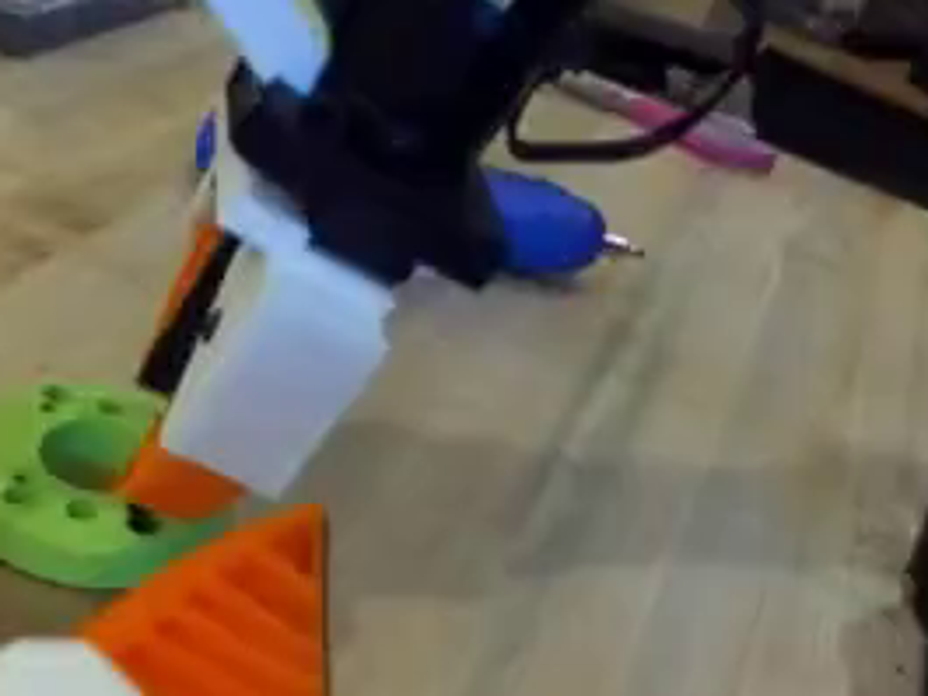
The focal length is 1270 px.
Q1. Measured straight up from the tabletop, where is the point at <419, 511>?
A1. Approximately 0.0 in.

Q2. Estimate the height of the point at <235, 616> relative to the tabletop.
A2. Approximately 7.7 in.

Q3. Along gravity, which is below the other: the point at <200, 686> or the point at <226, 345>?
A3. The point at <226, 345>.

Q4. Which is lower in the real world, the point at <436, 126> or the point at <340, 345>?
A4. The point at <340, 345>.

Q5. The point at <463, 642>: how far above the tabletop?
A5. Approximately 0.0 in.

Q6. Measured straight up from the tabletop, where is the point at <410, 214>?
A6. Approximately 6.0 in.

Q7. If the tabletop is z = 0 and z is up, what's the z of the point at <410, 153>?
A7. Approximately 6.4 in.

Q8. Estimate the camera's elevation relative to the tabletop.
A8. Approximately 10.6 in.

